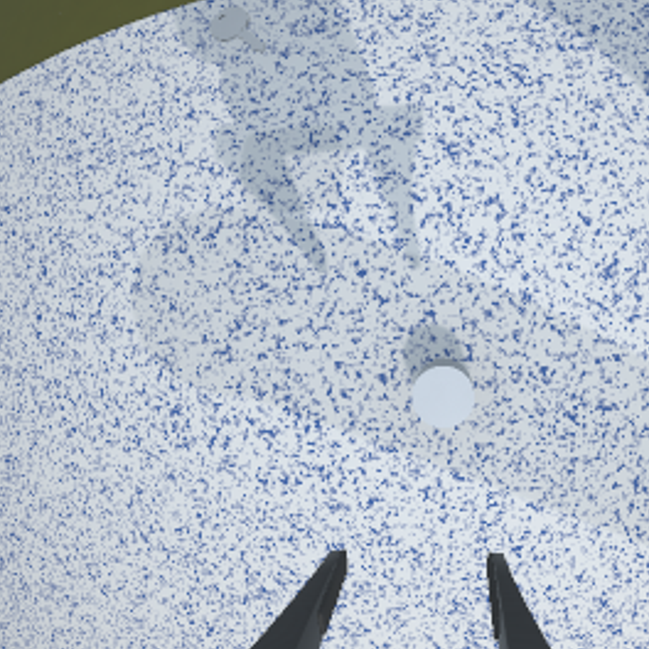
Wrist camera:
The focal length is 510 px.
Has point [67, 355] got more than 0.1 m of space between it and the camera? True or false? True.
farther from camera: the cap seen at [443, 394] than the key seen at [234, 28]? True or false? False.
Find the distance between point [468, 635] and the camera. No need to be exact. The depth is 28 cm.
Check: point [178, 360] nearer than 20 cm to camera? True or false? False.
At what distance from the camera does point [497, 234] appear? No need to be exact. Around 26 cm.
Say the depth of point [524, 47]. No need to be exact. It's about 25 cm away.
